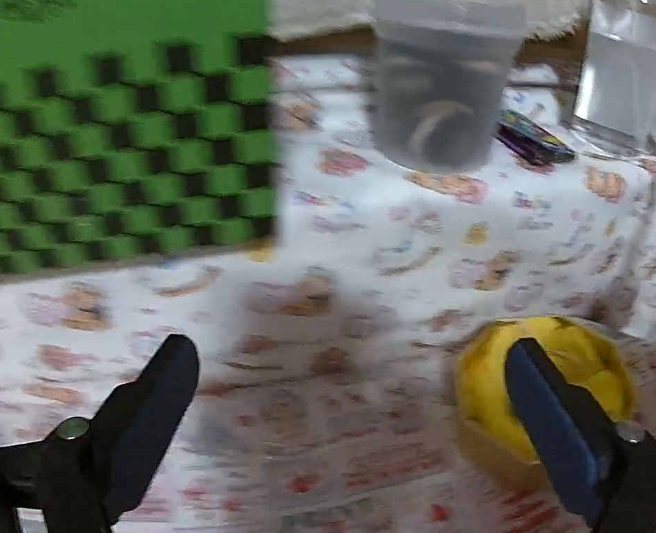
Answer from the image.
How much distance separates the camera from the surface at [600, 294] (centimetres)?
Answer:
34.1 cm, roughly.
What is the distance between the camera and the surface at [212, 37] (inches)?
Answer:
Approximately 5.2 in.
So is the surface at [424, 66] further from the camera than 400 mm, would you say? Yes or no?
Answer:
no
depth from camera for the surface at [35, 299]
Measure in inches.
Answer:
8.0 in or so.
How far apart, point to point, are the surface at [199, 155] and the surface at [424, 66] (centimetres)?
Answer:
approx 12.9 cm
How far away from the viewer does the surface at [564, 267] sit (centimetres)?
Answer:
Estimated at 29.1 cm.
